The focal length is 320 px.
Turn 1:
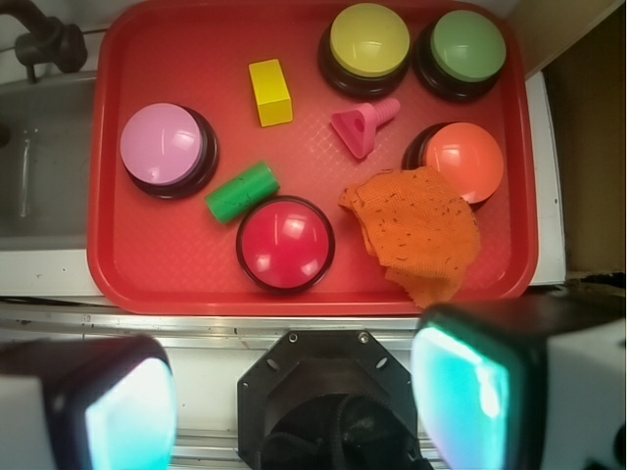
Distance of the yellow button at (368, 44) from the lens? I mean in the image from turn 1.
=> 27.4 cm
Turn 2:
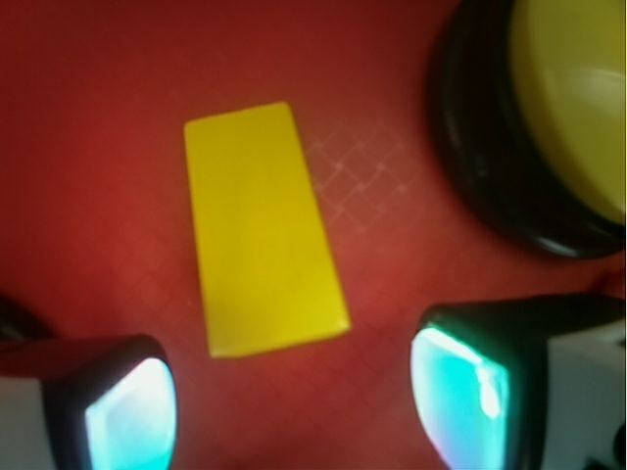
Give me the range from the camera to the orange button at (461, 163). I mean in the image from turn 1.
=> 27.3 cm
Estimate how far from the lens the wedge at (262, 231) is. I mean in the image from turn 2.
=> 7.5 cm
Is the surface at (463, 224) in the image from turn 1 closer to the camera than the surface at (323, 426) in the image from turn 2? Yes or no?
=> no
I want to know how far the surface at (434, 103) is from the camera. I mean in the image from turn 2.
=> 9.1 cm
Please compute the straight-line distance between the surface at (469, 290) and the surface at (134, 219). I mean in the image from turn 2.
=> 10.2 cm
